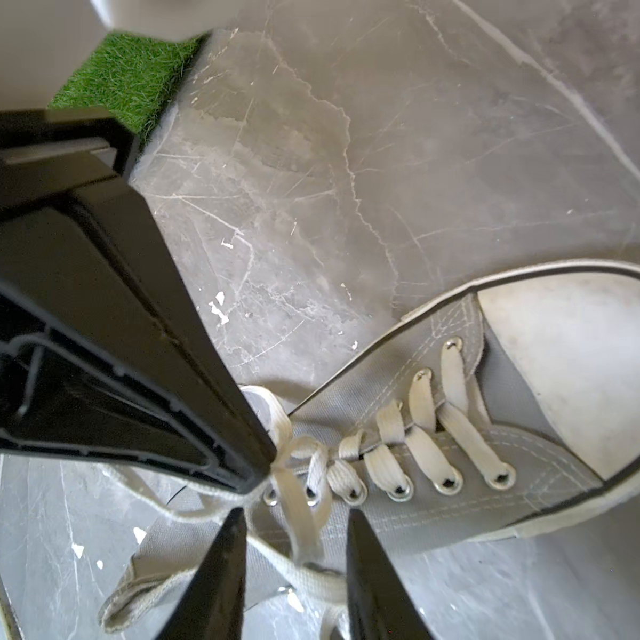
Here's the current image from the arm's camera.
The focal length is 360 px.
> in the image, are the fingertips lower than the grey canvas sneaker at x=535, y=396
Yes.
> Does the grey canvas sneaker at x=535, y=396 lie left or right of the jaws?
Right.
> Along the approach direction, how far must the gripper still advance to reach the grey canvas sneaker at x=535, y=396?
3.6 cm.
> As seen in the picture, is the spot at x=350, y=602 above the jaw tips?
No.
